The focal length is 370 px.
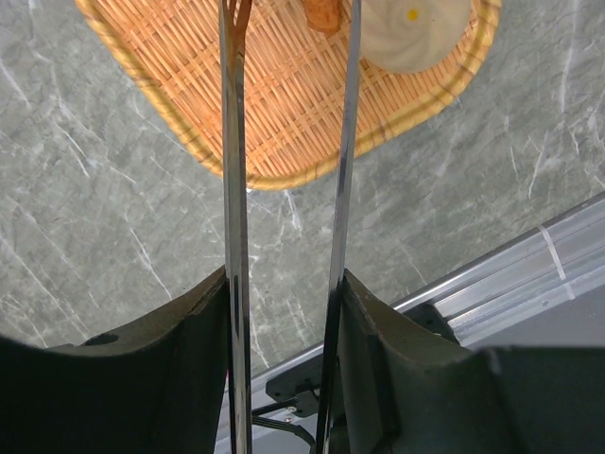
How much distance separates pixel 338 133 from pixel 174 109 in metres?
0.103

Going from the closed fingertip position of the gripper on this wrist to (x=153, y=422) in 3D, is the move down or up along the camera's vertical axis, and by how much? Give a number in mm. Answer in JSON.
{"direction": "down", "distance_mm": 17}

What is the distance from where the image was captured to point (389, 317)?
92 mm

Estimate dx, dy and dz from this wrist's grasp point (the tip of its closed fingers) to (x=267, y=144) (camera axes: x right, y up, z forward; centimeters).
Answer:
(-1.6, 7.4, 9.4)

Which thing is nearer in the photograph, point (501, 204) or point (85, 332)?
point (501, 204)

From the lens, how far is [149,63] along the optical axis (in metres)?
0.212

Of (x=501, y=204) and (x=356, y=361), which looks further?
(x=501, y=204)

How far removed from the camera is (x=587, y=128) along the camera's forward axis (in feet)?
0.836

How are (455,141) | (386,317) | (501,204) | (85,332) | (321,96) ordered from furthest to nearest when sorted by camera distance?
(85,332) → (501,204) → (455,141) → (321,96) → (386,317)

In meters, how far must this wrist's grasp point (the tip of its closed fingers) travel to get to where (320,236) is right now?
0.154

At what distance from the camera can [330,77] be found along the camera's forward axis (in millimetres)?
226

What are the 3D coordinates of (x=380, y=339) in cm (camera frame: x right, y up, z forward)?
(1.6, -2.3, 7.6)

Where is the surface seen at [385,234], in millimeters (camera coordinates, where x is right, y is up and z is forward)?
(68, -4, 301)

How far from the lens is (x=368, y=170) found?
271 millimetres

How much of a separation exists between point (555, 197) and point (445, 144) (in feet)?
0.341

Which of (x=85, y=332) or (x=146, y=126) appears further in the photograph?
(x=85, y=332)

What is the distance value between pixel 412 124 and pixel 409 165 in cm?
4.6

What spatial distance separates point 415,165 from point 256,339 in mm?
224

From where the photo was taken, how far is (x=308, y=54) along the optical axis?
0.725 ft

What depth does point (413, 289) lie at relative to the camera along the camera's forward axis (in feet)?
1.096

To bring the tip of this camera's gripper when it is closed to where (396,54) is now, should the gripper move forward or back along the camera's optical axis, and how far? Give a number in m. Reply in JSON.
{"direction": "forward", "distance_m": 0.041}

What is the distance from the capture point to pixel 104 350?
63 mm

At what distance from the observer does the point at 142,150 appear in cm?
26.1

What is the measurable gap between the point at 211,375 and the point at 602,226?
33.6cm

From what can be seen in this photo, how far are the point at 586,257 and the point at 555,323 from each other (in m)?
0.078

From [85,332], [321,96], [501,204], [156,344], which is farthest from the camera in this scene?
[85,332]

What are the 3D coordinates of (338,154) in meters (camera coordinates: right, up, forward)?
(0.024, 0.048, 0.240)
